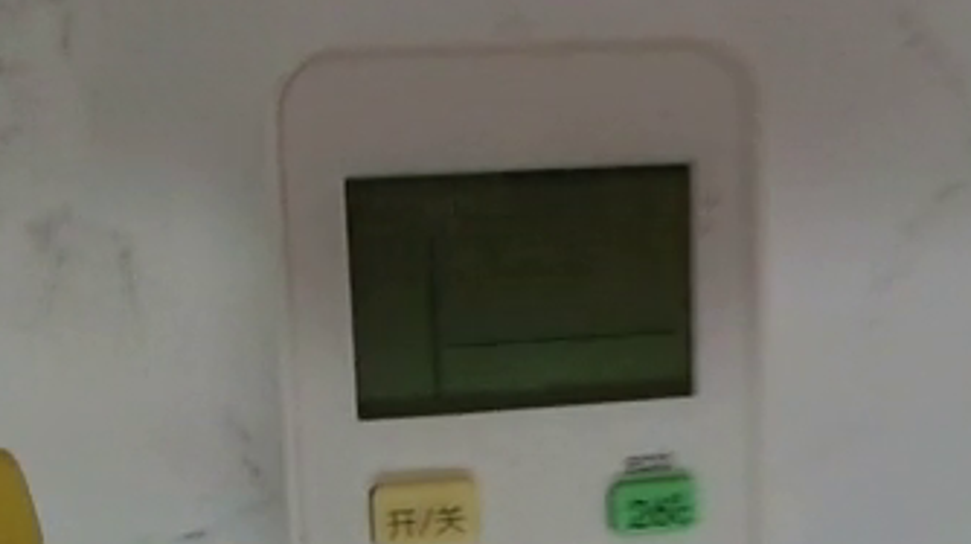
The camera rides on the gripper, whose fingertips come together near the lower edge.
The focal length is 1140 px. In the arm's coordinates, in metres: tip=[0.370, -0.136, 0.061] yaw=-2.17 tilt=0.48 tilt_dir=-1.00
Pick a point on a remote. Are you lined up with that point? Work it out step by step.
Remote: pixel (518, 461)
Spot straight below the gripper: (540, 406)
Gap right in the image ≈ -0.003 m
Gap up in the image ≈ -0.007 m
Image right, in the arm's axes = (cos(yaw), sin(yaw)) = (cos(-2.17), sin(-2.17)) = (-0.564, -0.826)
Image up, in the arm's axes = (-sin(yaw), cos(yaw)) = (0.826, -0.564)
Move = gap right × image right + gap up × image up = -0.003 × (-0.564, -0.826) + (-0.007) × (0.826, -0.564) = (-0.004, 0.006) m
New position = tip + move = (0.370, -0.136) + (-0.004, 0.006) = (0.366, -0.130) m
Length of the move = √((-0.004)² + 0.006²) = 0.007 m
Lined up (within 0.02 m)? 0.007 < 0.02, so yes
